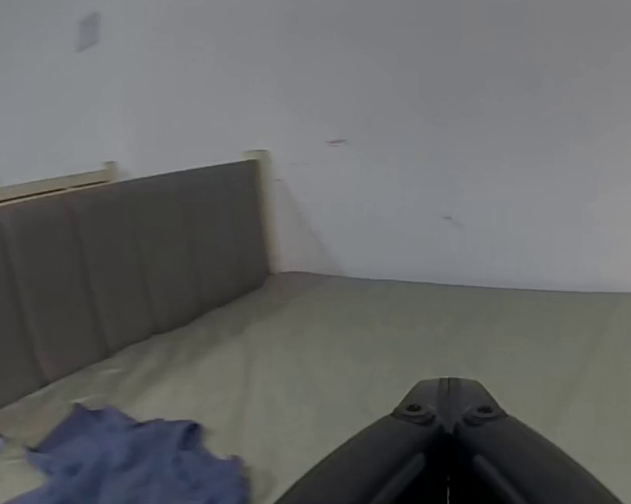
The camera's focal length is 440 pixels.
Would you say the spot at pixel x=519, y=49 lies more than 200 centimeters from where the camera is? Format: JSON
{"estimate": false}
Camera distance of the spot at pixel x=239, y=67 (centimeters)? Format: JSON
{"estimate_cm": 138.3}
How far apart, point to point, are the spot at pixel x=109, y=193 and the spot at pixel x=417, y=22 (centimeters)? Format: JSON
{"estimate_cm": 86.1}
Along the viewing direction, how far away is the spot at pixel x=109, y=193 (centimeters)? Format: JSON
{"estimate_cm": 93.7}
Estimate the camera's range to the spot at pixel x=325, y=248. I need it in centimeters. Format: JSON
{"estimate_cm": 137.7}
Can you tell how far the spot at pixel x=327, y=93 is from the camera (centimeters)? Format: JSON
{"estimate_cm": 123.7}
